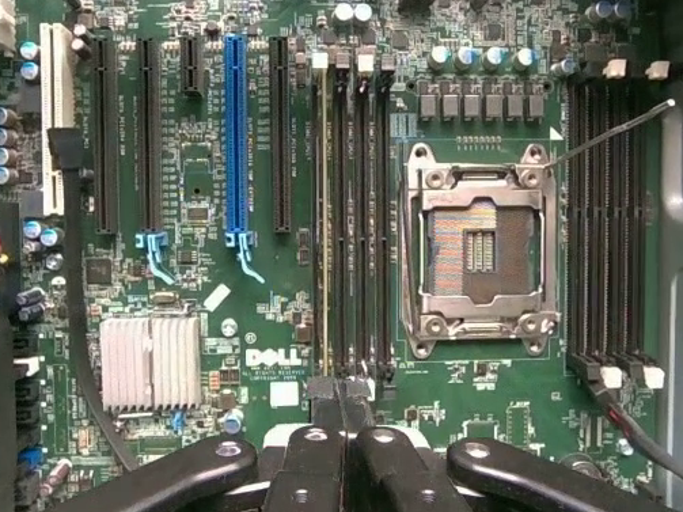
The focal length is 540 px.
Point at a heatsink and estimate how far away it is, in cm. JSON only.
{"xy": [150, 355], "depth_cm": 24.7}
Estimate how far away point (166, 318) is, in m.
0.249
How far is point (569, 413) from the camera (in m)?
0.264
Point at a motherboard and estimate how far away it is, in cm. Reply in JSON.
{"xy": [327, 193], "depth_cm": 25.5}
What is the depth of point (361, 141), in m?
0.255
